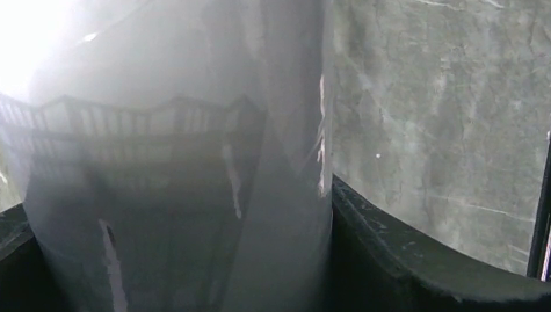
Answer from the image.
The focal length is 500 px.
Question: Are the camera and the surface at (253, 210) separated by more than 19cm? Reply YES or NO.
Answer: NO

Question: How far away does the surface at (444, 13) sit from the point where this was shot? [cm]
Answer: 26.4cm

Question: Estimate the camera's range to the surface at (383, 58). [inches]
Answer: 10.9in

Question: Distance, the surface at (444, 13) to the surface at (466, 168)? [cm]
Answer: 8.2cm

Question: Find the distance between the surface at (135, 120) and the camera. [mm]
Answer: 68mm

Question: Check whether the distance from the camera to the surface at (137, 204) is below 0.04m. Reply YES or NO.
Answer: NO

